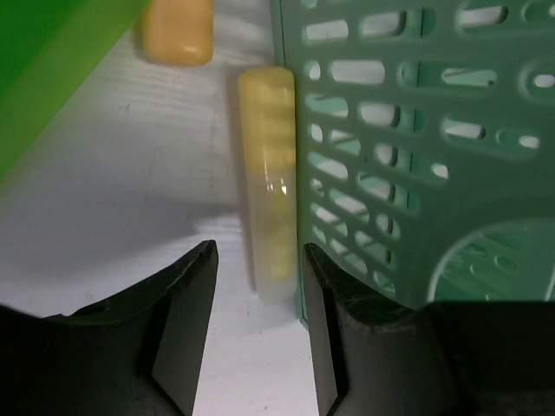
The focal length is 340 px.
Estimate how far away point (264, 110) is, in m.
0.14
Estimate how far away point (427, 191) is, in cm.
9.7
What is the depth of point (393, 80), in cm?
9.8
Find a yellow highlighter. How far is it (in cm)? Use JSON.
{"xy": [266, 88], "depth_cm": 13.7}
